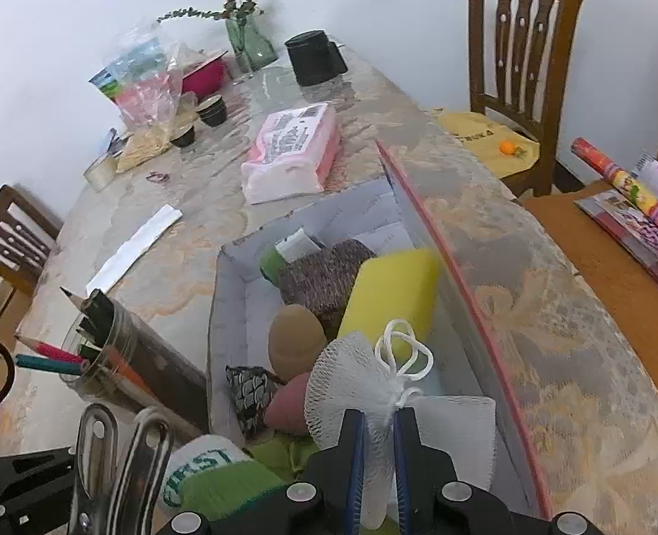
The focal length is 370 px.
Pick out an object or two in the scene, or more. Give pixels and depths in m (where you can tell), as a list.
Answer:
- white mesh bath pouf (348, 383)
- yellow sponge (391, 293): 0.217 m
- white-lined cardboard box (236, 280): 0.339 m

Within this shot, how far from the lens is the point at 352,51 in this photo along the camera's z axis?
2.714ft

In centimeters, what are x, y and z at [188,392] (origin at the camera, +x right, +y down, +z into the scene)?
(-9.1, 7.5, 21.4)

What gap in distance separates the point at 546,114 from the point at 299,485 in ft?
3.06

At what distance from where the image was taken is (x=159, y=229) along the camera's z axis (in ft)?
1.66

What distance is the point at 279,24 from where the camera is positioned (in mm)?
1020

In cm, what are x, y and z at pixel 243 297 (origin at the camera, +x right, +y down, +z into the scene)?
(-7.9, 2.6, 33.8)

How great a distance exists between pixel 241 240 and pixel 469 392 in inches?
8.97

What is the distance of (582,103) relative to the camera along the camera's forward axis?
2.904 feet

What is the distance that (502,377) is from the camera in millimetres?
129

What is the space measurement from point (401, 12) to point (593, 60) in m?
0.63

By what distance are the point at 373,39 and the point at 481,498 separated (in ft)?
4.37

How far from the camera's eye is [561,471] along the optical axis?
6.43 inches

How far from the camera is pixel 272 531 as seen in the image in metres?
0.06

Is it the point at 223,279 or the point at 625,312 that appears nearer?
the point at 223,279

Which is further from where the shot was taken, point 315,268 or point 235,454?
point 315,268

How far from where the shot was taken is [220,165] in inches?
22.81

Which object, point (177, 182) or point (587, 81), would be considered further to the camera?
point (587, 81)
